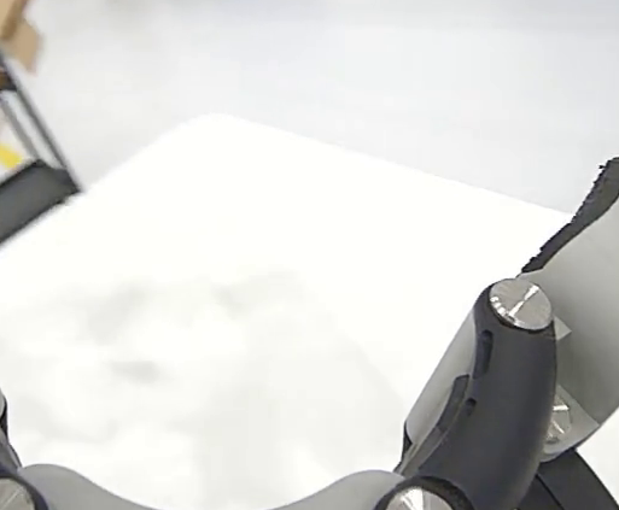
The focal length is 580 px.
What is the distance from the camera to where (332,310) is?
0.463 metres

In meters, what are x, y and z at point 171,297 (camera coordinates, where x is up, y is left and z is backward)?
(-0.037, 0.127, -0.533)

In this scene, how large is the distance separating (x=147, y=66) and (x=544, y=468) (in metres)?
2.749

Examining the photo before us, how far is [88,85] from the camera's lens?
263.1 cm

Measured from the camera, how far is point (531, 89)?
1569 mm

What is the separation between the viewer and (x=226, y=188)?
634 mm

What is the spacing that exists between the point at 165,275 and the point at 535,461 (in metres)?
0.509

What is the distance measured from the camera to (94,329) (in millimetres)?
534

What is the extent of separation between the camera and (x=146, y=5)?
3301 mm

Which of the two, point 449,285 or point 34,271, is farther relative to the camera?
point 34,271

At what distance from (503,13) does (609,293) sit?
209.9 cm

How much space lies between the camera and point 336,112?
71.27 inches

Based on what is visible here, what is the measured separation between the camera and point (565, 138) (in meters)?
1.391

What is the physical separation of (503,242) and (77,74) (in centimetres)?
282.2

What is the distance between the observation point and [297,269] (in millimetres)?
507

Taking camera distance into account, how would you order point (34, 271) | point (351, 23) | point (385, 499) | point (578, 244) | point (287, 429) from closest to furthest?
point (385, 499), point (578, 244), point (287, 429), point (34, 271), point (351, 23)

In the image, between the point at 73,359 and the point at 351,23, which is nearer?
the point at 73,359

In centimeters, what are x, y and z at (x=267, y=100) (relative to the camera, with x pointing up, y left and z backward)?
(54.7, 16.3, -201.7)

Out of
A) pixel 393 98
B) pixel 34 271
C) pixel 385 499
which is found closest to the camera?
pixel 385 499

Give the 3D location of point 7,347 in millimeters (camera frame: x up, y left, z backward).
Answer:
(-89, 287, -551)

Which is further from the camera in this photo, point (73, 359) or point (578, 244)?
point (73, 359)

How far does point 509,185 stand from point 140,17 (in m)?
2.628
